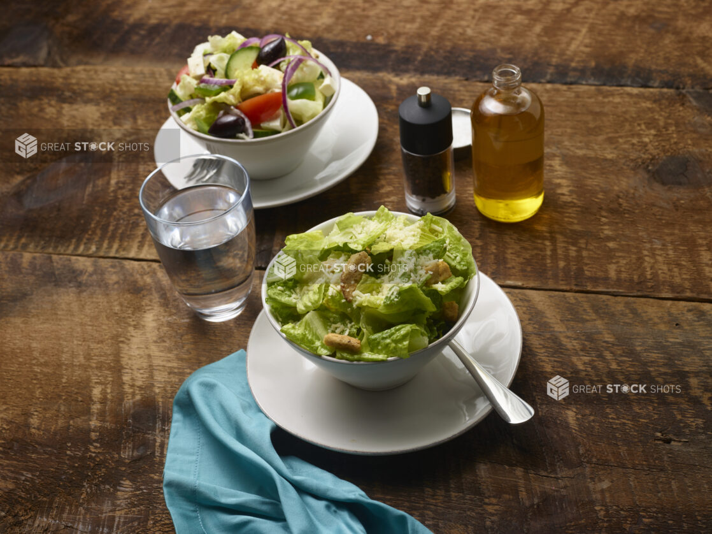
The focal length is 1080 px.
[request] How much jaw opening does the black pepper mill require?
Options: 3.5 inches | 1.7 inches
[reply] 1.7 inches
[request] the glass of water at pixel (203,230), width
Options: 3.2 inches | 7.0 inches
[reply] 3.2 inches
[request] Real size comparison: the white side plate at pixel (394,407) versus the black pepper mill. Which is bigger?
Options: the black pepper mill | the white side plate
[reply] the white side plate
